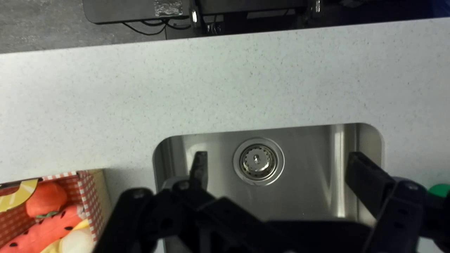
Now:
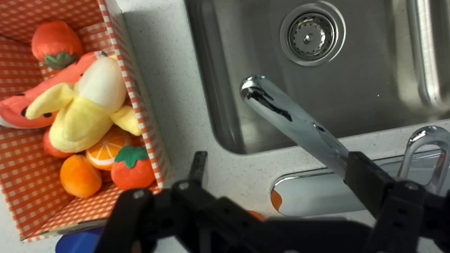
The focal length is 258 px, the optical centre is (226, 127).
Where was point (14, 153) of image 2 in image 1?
out of view
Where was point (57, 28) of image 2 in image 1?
[48, 193]
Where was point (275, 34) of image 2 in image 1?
[230, 158]
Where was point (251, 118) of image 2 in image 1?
hidden
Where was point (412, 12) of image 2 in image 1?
[333, 160]
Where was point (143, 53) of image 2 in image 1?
[116, 199]
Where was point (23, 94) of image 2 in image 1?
[16, 244]
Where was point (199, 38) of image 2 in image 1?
[166, 161]
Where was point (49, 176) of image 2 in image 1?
out of view
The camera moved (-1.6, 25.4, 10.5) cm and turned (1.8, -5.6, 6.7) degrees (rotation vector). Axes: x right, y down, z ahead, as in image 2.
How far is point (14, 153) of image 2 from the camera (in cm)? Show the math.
In image 1: out of view, so can't triangulate
Estimated depth ≈ 29.6 cm
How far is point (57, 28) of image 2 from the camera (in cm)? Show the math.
In image 1: (48, 193)
Lens distortion: small
With the camera's turn undone = (48, 193) rotated by (-1.8, 5.6, -6.7) degrees = (90, 216)
Disparity in y = 216 - 28 = 188 px
Pixels from centre = 216 - 127 = 89 px
Depth = (focal length * move down - pixels from centre * move ahead) / disparity = (258 * 25.4 - 89 * 10.5) / 188 = (6553.2 - 934.5) / 188 = 5618.7 / 188 = 29.9 cm
